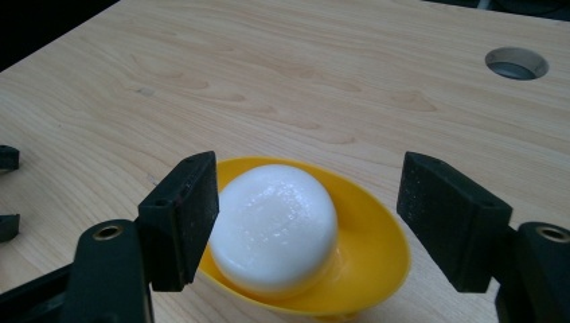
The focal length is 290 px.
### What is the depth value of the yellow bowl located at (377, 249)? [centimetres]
14.6 centimetres

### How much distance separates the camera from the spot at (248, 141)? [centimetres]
25.5 centimetres

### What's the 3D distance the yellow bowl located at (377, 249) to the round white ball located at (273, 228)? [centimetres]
5.4 centimetres

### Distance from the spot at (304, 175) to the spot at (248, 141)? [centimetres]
11.3 centimetres

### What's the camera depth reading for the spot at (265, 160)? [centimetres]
17.0 centimetres

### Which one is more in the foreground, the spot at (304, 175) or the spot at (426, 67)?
the spot at (304, 175)

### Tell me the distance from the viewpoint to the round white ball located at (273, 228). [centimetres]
13.8 centimetres

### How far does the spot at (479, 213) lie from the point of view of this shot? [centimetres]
7.0 centimetres

